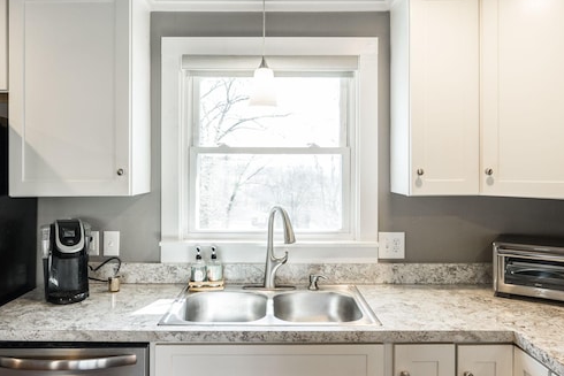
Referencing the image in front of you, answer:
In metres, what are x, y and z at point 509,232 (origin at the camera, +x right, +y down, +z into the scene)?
(1.14, 0.23, 2.13)

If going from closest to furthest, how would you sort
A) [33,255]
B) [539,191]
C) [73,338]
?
[73,338] → [539,191] → [33,255]

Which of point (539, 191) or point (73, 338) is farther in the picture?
point (539, 191)

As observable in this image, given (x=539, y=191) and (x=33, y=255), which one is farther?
(x=33, y=255)

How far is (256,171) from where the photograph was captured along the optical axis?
2186mm

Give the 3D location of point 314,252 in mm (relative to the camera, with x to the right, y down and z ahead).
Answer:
(163, 326, 2106)

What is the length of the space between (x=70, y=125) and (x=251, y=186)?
910 mm

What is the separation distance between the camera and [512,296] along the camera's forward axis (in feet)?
6.13

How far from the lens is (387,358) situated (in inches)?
59.4

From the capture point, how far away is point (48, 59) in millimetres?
1737

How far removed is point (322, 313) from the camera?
6.52ft

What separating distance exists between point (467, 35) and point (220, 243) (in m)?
1.49

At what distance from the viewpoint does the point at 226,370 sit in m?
1.48

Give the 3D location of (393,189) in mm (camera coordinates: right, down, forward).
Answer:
(559, 5, 2114)

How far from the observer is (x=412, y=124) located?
1829 millimetres

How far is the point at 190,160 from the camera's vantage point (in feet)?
7.07

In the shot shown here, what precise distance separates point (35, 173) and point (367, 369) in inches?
62.0

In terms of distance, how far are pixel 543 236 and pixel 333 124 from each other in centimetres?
117

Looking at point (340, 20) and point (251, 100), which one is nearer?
point (251, 100)

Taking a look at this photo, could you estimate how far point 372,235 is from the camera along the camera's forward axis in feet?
7.03

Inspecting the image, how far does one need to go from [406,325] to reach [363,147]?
3.05 ft

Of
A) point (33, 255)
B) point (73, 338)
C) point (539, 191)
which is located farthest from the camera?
point (33, 255)

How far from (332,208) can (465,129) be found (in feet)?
2.47
